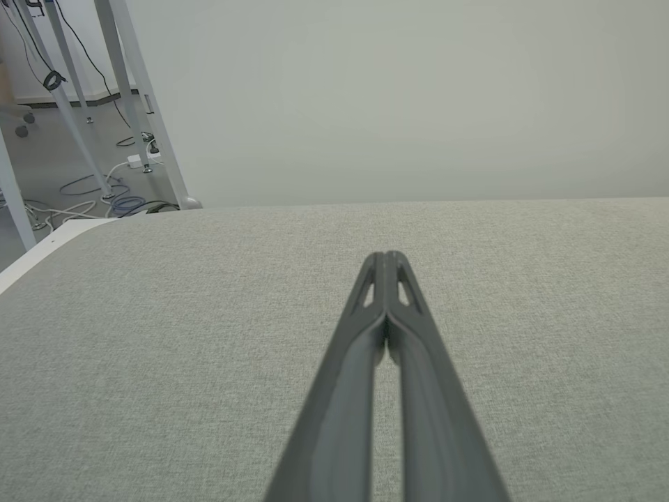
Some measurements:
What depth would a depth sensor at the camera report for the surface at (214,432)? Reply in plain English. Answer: The depth is 0.226 m.
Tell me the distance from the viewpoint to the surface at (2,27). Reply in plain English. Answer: It's about 2.268 m away.
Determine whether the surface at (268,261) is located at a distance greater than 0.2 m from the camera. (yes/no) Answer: Yes
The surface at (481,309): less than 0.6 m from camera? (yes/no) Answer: Yes
